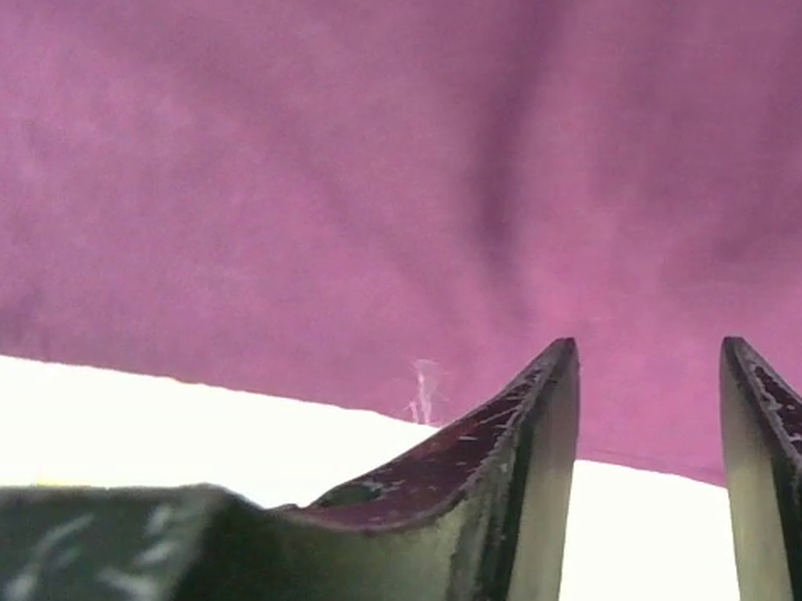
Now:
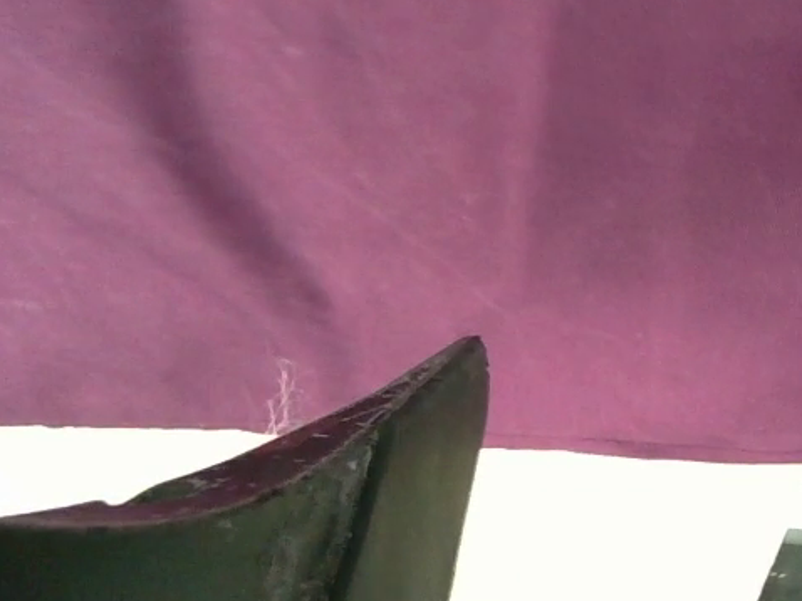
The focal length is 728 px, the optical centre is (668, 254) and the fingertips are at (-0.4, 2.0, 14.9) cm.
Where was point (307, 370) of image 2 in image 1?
[448, 371]
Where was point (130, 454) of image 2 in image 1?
[261, 419]
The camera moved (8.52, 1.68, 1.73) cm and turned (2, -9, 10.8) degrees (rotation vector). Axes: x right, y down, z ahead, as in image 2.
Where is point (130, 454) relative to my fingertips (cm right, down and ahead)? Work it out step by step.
Match in image 1: (261, 419)
Lens distortion: small
Without the rotation = (261, 419) rotated by (-2, 9, -10.8) degrees = (433, 493)
Shift in x = 433 - 130 = 303 px
Pixels from centre = 433 - 668 = -235 px
Depth = (focal length × move right - pixels from centre × move ahead) / shift = (728 × 8.52 - (-235) × 1.73) / 303 = (6202.56 - (-406.55)) / 303 = 6609.11 / 303 = 21.8 cm
Right of the camera ≈ -16.4 cm
Down from the camera ≈ 6.1 cm
From the fingertips = (right, down, depth) - fingertips = (-16.4, 6.1, 21.8) - (-0.4, 2.0, 14.9) = (-16.0, 4.1, 6.9) cm
Would closing now pinch that exact spot? no
